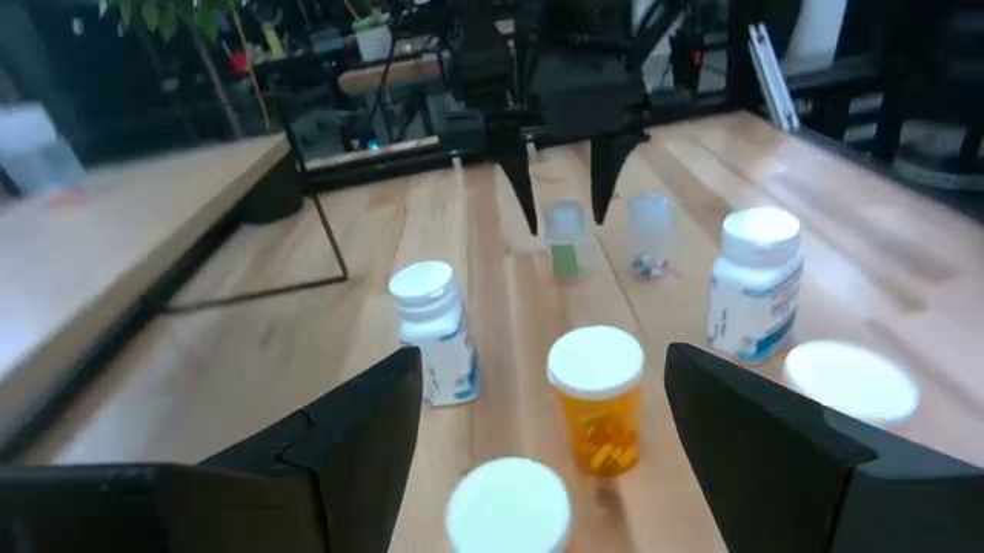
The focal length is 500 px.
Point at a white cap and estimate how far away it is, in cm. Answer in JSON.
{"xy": [508, 515], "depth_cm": 17.2}
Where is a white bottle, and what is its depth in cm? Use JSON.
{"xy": [757, 271], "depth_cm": 26.9}
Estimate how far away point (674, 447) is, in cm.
26.0
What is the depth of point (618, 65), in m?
0.30
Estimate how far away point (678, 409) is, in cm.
9.8
